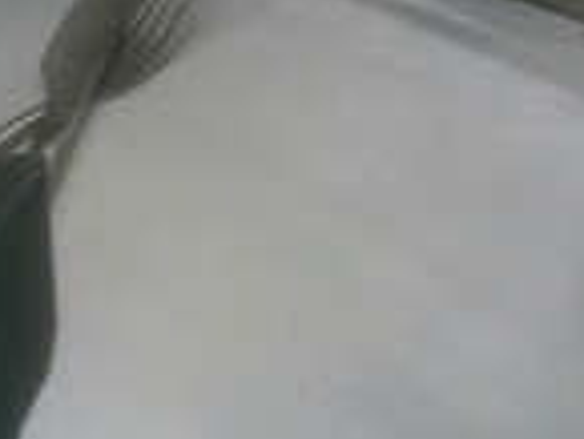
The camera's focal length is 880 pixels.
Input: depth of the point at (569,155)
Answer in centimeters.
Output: About 22.7 cm
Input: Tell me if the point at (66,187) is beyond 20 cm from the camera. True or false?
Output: True
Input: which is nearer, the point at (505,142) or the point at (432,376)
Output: The point at (432,376)
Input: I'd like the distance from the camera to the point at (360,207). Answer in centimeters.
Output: About 22.7 cm
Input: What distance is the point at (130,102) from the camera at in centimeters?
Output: About 26.3 cm
